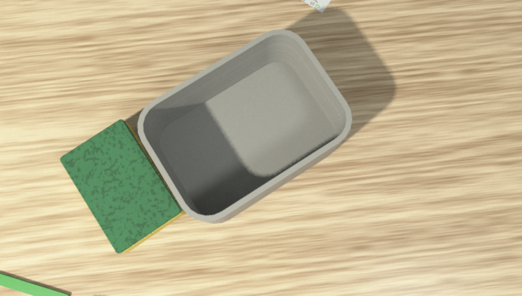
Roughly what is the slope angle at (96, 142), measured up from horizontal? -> roughly 0°
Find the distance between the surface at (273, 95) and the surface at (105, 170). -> roughly 18.2 centimeters
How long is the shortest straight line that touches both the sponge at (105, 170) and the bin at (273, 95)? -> roughly 0.6 centimeters
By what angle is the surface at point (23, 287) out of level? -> roughly 0°
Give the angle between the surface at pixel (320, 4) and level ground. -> roughly 0°
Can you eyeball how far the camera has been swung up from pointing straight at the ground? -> roughly 11°
